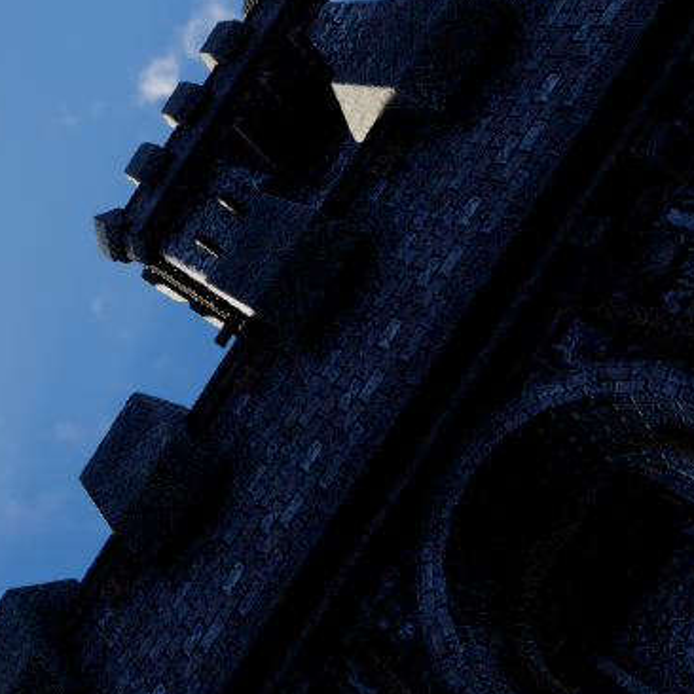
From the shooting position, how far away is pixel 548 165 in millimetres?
6132

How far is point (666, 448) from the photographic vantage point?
6248 millimetres

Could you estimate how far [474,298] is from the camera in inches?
231

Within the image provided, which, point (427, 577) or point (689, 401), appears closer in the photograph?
point (689, 401)

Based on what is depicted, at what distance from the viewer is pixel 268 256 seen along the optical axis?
714cm

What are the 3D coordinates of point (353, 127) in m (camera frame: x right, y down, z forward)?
(0.06, -3.06, 8.77)

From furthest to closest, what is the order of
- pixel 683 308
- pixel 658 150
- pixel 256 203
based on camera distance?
pixel 256 203, pixel 658 150, pixel 683 308

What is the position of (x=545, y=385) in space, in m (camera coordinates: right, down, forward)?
(1.77, 0.37, 5.60)

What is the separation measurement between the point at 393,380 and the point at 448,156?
268 cm

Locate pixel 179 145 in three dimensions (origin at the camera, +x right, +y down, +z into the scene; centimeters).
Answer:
(-587, -692, 2108)

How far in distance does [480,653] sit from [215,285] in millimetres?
4989

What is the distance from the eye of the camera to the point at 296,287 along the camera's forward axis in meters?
6.83

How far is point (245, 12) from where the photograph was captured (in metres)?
22.9

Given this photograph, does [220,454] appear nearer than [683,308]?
No

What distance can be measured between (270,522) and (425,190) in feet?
13.1

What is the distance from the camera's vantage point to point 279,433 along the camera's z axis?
6582mm

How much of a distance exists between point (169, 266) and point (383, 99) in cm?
1461

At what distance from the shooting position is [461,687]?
486cm

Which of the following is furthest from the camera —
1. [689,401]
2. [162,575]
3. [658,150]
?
[162,575]

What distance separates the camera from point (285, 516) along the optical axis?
6055 mm

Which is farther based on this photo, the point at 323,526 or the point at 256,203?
the point at 256,203

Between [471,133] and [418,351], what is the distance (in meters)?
2.61

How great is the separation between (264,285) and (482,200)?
8.26 ft
